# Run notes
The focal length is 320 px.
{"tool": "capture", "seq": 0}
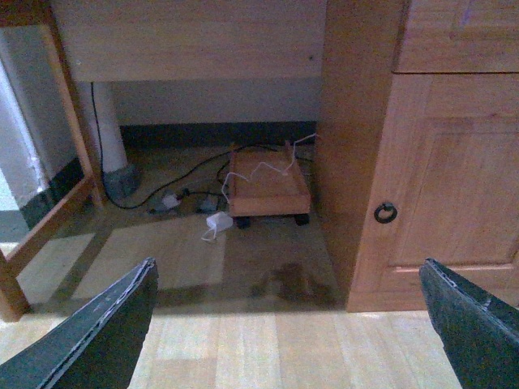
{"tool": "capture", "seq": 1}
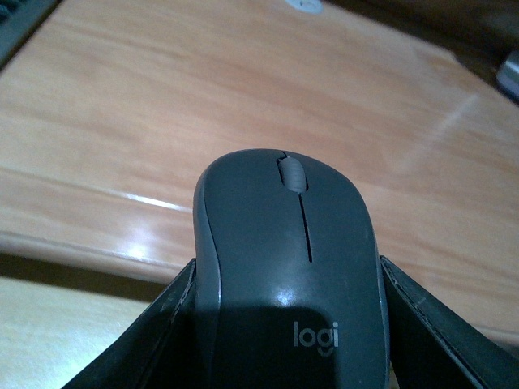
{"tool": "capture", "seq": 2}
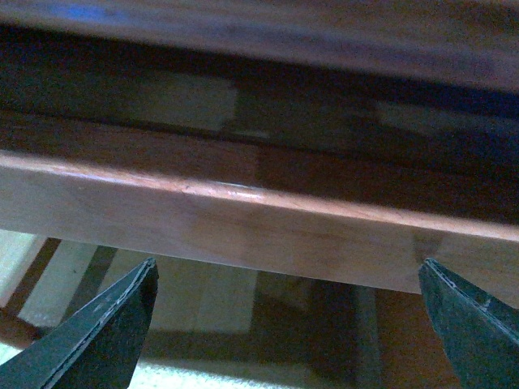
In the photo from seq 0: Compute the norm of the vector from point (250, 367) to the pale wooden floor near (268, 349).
Around 0.053m
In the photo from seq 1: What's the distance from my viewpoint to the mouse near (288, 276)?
Around 0.079m
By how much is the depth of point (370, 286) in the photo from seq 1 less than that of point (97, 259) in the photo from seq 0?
0.821m
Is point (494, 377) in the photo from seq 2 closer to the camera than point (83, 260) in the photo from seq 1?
Yes
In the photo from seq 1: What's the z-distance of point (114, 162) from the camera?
Around 0.162m
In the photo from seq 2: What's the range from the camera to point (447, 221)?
Around 0.094m
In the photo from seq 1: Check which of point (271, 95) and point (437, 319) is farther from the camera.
Point (271, 95)
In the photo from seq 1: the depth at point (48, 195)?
Around 0.139m
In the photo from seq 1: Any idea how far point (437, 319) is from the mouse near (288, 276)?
Around 0.034m
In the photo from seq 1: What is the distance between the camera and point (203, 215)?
Around 0.091m
